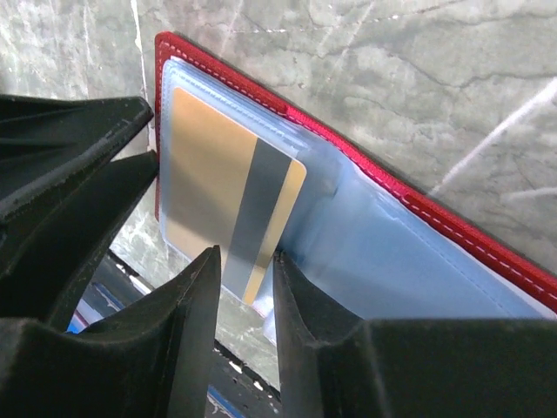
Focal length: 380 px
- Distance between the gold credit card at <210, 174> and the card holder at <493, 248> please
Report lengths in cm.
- Approximately 9.5 centimeters
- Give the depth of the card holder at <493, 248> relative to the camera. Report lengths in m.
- Approximately 0.098 meters
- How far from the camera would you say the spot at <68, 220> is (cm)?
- Approximately 14.7 centimeters
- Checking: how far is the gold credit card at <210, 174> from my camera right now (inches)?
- Approximately 5.6 inches
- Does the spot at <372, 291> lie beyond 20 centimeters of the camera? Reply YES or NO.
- NO
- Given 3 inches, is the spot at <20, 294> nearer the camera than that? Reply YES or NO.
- NO
